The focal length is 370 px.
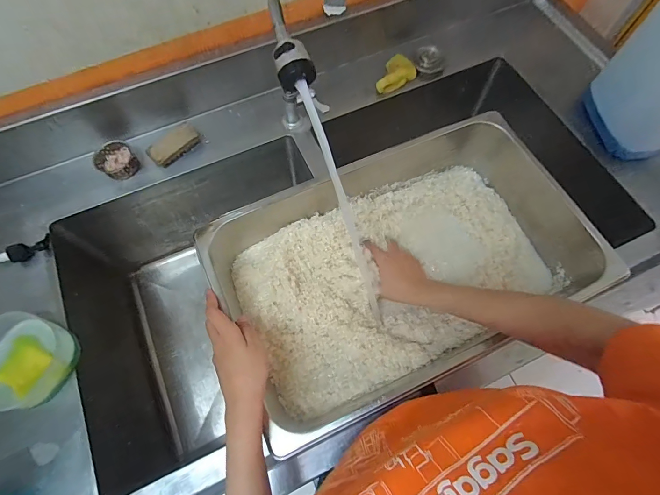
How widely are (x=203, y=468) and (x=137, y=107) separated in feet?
2.204

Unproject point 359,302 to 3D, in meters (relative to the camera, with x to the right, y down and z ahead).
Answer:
(0.045, 0.084, 0.562)

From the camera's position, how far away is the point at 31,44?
58.1cm

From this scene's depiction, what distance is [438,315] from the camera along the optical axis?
0.557 metres

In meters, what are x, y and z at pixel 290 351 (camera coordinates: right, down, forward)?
(-0.058, 0.152, 0.538)

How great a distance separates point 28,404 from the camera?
0.542 m

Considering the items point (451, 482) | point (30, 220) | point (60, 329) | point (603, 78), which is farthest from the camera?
point (603, 78)

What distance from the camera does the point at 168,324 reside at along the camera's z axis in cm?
92.0

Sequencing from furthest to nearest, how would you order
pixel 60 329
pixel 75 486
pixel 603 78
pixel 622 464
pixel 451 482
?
pixel 603 78 > pixel 60 329 > pixel 75 486 > pixel 451 482 > pixel 622 464

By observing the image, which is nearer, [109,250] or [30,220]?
[30,220]

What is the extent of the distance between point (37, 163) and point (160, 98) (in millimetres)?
259

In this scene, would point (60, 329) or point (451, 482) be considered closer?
point (451, 482)

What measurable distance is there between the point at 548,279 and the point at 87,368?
2.567 feet

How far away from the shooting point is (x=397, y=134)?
2.925 ft

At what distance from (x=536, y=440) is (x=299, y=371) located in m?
0.357

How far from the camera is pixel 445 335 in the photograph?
1.767 feet

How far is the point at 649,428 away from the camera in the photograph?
8.11 inches

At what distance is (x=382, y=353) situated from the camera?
1.689ft

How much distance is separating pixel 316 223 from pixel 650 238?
0.634m

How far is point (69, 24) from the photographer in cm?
58.1

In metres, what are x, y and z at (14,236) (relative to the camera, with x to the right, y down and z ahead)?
(-0.577, -0.020, 0.671)

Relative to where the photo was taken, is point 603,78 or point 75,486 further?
point 603,78

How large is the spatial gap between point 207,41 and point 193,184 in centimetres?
27.4
